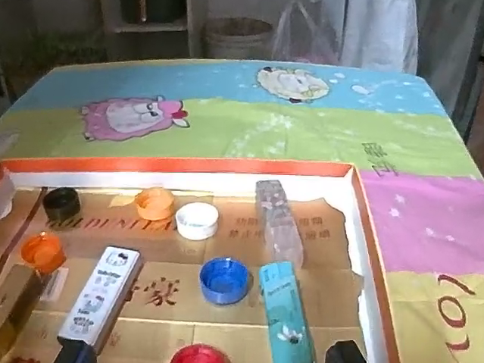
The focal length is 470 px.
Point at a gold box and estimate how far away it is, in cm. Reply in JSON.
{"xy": [14, 307], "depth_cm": 27.3}
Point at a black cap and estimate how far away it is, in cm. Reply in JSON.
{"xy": [61, 202], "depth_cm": 35.9}
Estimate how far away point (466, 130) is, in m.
1.132
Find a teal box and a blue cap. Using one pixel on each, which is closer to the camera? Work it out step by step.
Teal box: pixel (287, 318), depth: about 26.5 cm
Blue cap: pixel (224, 278), depth: about 29.5 cm
Comparison: 26.5 < 29.5
Closer to the camera: teal box
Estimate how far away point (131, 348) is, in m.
0.267
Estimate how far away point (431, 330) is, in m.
0.271
